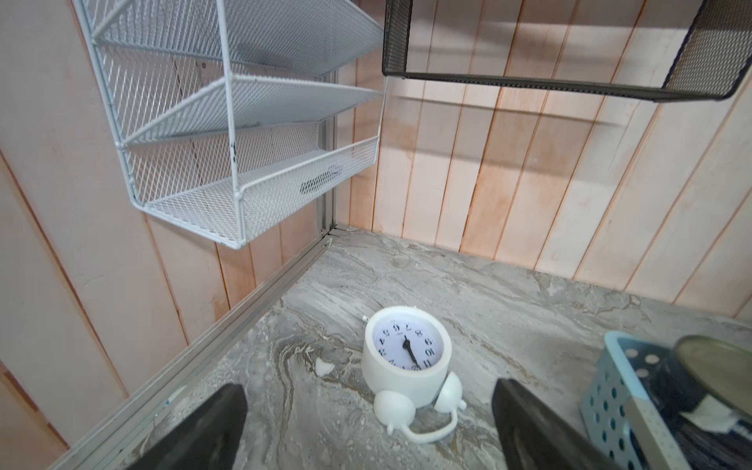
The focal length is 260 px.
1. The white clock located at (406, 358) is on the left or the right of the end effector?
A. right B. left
A
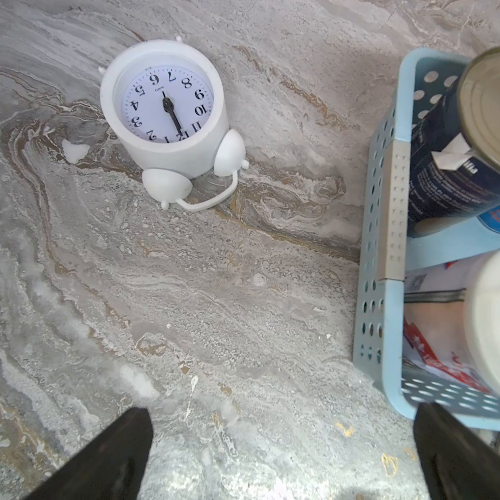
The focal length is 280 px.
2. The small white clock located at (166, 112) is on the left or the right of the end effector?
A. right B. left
B
